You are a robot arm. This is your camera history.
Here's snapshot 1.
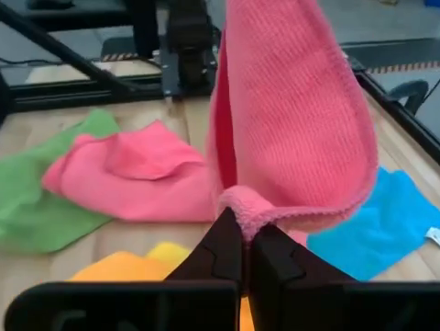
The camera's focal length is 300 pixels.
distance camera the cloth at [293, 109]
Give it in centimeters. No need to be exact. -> 13 centimetres.
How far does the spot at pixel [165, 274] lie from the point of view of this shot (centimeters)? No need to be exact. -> 31 centimetres.
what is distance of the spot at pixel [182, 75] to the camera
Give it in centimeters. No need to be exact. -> 58 centimetres.
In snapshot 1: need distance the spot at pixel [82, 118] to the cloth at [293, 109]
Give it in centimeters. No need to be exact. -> 52 centimetres.
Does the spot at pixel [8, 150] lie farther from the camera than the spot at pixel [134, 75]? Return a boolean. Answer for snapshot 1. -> False
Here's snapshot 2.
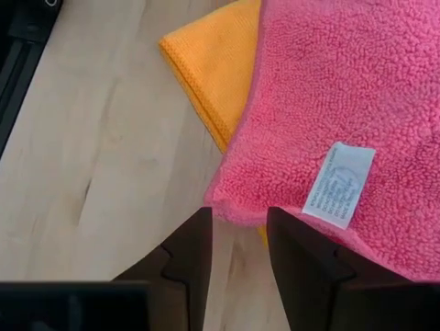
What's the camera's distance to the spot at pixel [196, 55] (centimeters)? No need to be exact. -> 20 centimetres.
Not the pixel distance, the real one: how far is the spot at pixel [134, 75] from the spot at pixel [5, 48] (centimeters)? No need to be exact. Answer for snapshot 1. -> 24 centimetres.
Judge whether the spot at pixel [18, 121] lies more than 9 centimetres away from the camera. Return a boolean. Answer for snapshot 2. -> True
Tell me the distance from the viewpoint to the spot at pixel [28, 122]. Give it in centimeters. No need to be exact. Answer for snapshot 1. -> 54 centimetres.
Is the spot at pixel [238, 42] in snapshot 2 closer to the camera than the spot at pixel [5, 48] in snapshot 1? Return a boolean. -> True
